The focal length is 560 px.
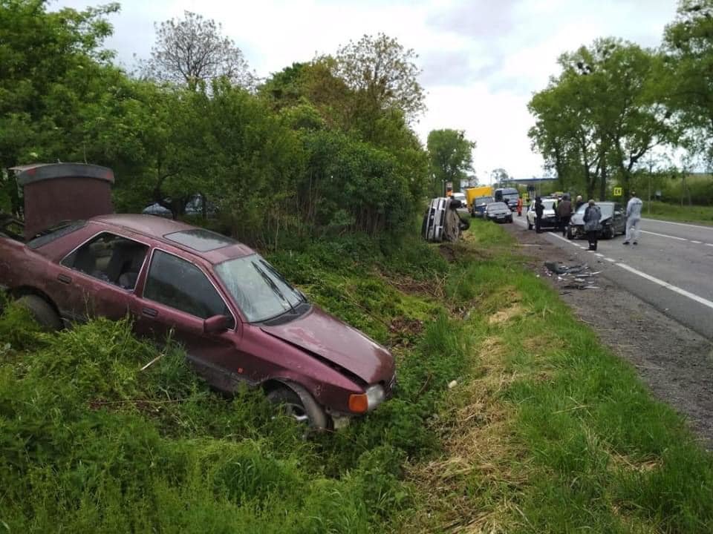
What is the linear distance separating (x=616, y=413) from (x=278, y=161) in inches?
300

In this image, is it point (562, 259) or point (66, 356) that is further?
point (562, 259)

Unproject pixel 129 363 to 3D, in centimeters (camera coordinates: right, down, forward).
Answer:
(-193, 82, 478)

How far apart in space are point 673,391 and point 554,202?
25.4m

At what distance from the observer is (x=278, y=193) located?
10547 millimetres

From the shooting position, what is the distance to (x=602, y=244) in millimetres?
20172

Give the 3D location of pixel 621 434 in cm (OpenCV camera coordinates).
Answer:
(197, 125, 417)

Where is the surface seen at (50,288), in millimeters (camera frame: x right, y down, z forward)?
(-2977, 206, 5469)

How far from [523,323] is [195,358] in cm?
458

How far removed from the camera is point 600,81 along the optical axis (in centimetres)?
5409

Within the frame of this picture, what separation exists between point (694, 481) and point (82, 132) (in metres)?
9.22

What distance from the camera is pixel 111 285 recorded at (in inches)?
210

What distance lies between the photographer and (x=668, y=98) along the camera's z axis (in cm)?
4062

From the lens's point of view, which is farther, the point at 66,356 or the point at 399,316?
the point at 399,316

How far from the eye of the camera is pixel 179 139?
10.1m

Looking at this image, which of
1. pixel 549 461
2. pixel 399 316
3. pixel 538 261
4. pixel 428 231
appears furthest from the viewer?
pixel 428 231

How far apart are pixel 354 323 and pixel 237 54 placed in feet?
101

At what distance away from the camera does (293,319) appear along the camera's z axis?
5246 millimetres

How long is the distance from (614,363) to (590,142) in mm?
58568

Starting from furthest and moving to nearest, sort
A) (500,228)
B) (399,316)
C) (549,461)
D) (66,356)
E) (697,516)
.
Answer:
(500,228), (399,316), (66,356), (549,461), (697,516)

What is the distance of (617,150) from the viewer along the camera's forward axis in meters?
54.5

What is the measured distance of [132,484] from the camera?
327cm

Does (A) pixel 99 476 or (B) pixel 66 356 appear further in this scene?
(B) pixel 66 356
